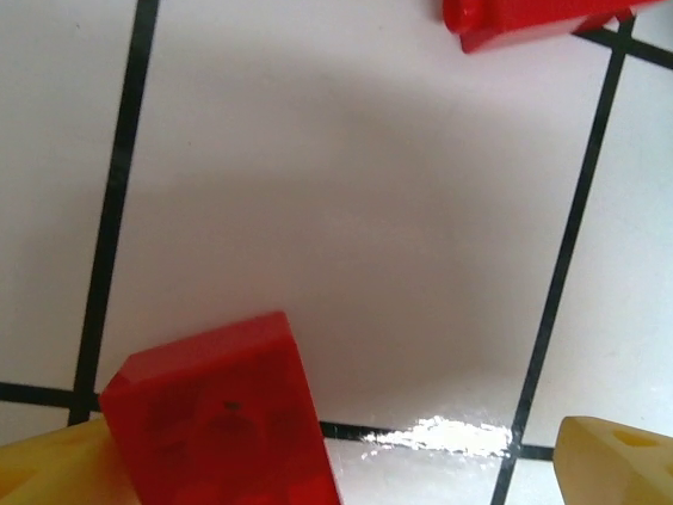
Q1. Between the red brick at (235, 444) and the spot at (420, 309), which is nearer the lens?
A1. The red brick at (235, 444)

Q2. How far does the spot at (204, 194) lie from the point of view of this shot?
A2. 3.8 in

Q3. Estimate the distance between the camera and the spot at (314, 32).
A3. 3.8 in

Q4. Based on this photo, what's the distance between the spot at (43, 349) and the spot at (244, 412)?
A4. 1.8 in

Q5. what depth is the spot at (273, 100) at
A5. 3.8 in

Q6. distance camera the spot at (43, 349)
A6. 3.7 in

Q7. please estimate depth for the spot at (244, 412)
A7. 3.1 in

